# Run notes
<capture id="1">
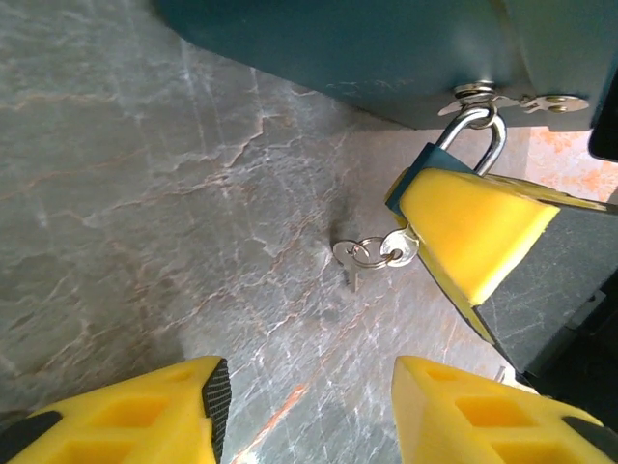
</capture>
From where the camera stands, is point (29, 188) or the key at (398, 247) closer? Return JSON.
{"result": "point (29, 188)"}

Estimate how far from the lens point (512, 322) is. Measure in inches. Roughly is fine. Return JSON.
{"result_in": 4}

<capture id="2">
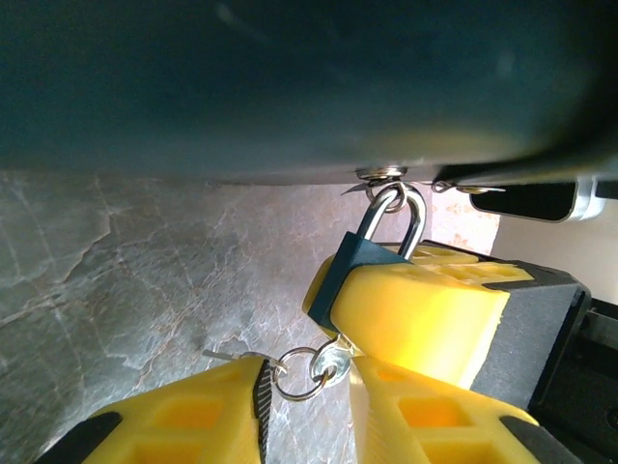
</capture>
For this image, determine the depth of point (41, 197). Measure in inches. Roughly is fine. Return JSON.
{"result_in": 3}

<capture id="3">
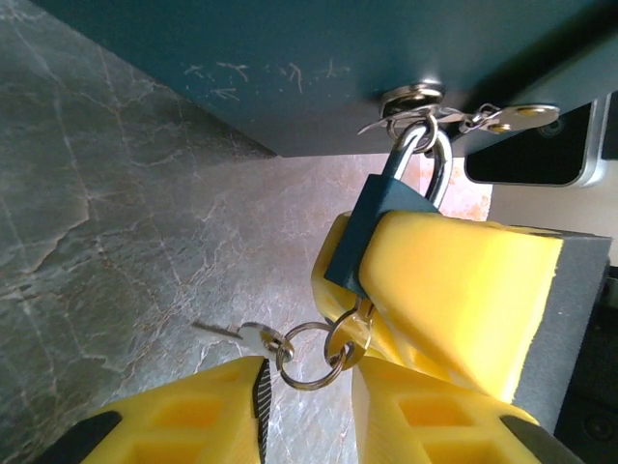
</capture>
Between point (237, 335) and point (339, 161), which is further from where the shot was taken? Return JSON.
{"result": "point (339, 161)"}

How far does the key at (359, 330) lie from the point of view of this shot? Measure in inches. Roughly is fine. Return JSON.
{"result_in": 3}

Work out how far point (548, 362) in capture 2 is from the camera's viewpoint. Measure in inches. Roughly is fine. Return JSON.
{"result_in": 5}

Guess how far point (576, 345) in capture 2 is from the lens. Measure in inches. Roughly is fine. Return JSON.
{"result_in": 5}

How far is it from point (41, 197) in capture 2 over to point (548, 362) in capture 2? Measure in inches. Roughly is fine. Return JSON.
{"result_in": 6}

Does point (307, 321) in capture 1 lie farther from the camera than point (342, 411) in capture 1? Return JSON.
{"result": false}

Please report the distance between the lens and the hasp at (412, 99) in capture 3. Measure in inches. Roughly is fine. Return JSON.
{"result_in": 3}

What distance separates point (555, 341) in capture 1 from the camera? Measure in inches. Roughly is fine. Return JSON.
{"result_in": 5}

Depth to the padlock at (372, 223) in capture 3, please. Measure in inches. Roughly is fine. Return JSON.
{"result_in": 3}

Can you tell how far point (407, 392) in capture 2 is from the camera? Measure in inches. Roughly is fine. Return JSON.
{"result_in": 3}

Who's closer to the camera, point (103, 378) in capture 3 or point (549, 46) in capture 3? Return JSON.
{"result": "point (549, 46) in capture 3"}

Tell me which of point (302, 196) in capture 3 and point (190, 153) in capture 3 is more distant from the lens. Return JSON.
{"result": "point (302, 196) in capture 3"}

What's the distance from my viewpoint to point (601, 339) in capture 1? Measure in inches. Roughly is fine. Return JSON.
{"result_in": 5}

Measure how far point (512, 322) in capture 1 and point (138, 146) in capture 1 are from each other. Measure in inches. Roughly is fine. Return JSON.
{"result_in": 4}

